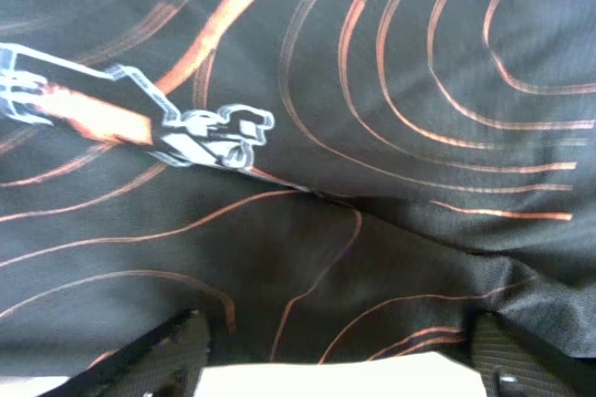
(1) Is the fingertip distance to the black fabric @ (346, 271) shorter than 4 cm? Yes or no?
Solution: yes
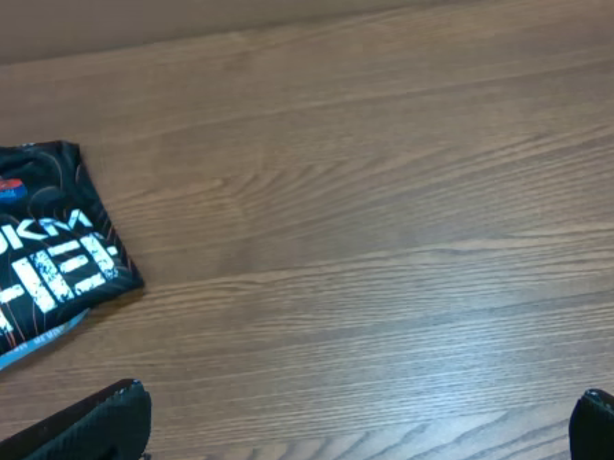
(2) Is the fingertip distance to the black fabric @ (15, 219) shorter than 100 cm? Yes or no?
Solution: yes
